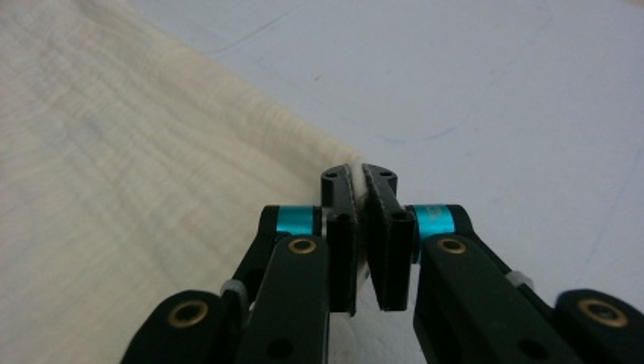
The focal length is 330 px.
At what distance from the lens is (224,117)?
16.4 centimetres

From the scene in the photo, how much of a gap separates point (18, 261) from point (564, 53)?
0.946 feet

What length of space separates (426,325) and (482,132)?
4.64 inches

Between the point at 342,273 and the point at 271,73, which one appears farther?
the point at 271,73

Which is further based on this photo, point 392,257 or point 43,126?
point 43,126

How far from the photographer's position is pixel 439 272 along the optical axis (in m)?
0.063

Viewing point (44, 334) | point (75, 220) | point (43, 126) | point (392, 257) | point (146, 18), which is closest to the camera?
point (392, 257)

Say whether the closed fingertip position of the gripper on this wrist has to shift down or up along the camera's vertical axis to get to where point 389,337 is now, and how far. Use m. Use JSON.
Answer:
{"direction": "down", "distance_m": 0.045}

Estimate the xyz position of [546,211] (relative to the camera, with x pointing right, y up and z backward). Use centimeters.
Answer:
(9.4, -1.2, -13.6)

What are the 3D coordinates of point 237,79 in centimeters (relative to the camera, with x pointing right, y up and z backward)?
(-4.4, 5.5, -17.5)

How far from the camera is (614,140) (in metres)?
0.156

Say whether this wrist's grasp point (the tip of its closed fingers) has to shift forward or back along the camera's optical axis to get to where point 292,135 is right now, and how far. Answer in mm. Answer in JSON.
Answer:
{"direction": "forward", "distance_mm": 38}

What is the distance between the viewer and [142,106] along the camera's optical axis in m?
0.174

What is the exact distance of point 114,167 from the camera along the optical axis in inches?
6.04

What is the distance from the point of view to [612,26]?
20.2 centimetres

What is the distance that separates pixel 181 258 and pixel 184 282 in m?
0.010

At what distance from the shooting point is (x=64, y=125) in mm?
169

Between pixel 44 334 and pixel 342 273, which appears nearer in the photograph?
pixel 342 273

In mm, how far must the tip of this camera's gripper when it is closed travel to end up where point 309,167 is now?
35

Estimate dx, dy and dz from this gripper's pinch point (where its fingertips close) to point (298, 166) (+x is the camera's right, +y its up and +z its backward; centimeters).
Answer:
(-1.9, 1.5, -3.0)

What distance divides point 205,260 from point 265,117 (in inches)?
2.82

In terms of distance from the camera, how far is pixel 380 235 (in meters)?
0.083

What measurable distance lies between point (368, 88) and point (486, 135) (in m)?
0.064

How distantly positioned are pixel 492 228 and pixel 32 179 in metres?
0.204

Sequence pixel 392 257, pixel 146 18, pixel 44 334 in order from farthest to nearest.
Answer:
pixel 146 18 > pixel 44 334 > pixel 392 257

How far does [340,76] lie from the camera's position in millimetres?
183

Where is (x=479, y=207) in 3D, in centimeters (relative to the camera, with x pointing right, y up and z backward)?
(6.6, -1.0, -13.8)
